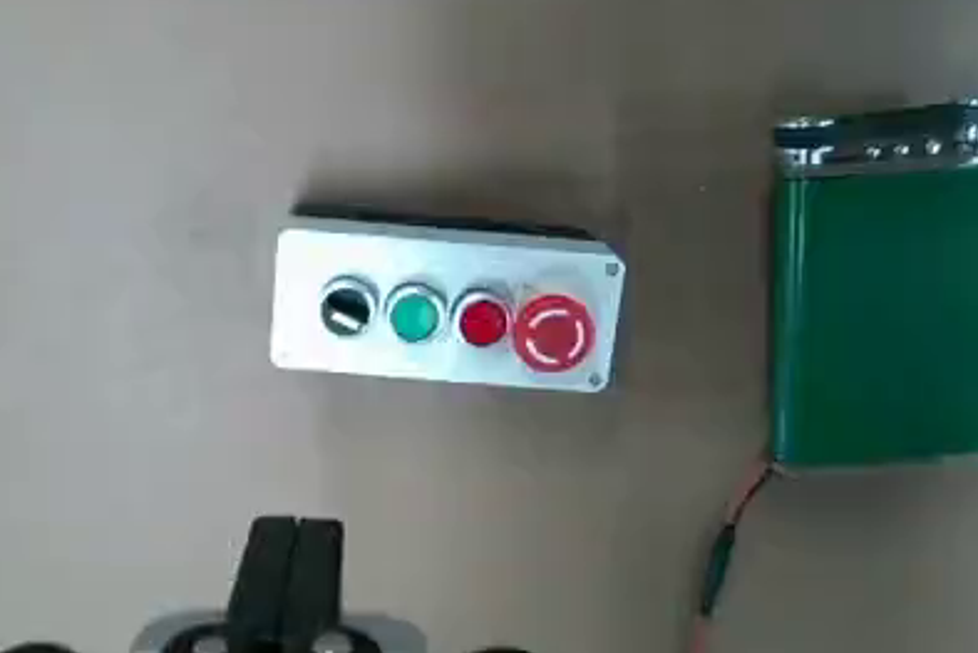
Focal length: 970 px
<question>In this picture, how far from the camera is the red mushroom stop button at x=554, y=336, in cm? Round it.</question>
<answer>Roughly 46 cm.</answer>
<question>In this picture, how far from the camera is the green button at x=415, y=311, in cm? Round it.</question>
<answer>Roughly 47 cm.</answer>
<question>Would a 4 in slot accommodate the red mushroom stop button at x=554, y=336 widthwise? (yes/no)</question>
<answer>Yes.</answer>
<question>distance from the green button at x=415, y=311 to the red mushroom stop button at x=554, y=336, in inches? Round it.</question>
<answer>Roughly 3 in.</answer>
